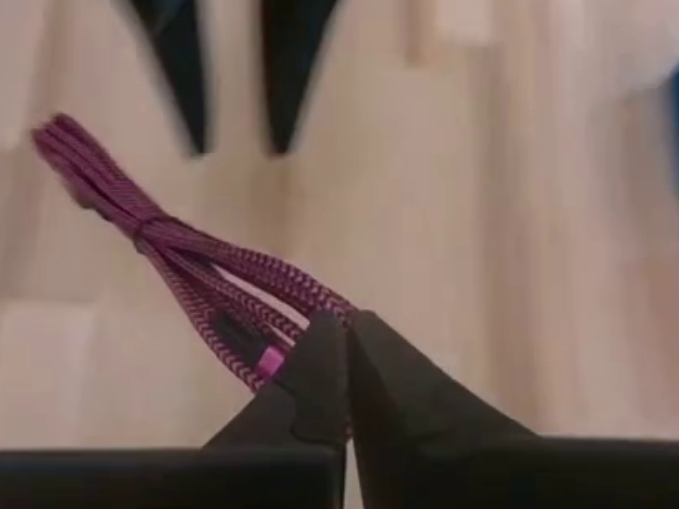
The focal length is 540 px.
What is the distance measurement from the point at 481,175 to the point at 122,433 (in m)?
0.24

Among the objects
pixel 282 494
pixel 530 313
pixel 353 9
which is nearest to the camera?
pixel 282 494

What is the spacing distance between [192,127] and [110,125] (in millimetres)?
150

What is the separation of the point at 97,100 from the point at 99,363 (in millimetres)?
138

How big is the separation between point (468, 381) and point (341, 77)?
0.18 metres

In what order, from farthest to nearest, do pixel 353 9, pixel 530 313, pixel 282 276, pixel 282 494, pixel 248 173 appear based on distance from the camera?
pixel 353 9
pixel 530 313
pixel 248 173
pixel 282 276
pixel 282 494

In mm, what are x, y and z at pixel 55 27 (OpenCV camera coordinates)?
(-156, -125, 280)

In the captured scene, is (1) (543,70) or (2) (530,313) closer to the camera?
(2) (530,313)

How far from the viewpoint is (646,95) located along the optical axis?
37.2cm

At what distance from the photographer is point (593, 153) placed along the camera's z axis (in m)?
0.35

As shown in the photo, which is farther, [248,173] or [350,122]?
[350,122]

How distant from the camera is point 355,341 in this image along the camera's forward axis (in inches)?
3.57

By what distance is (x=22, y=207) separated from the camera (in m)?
0.25

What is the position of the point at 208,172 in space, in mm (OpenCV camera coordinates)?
(-69, -44, 280)

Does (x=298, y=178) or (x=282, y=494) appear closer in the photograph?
(x=282, y=494)

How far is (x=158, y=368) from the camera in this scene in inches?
9.77

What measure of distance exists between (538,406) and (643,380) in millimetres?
68

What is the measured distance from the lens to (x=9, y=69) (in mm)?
267

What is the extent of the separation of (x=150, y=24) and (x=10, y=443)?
0.19m

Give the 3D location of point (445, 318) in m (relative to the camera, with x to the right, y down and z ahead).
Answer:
(0.055, 0.034, 0.293)

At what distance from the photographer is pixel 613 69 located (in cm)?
37.2

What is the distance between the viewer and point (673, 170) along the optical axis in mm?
360

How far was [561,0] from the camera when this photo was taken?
1.236ft
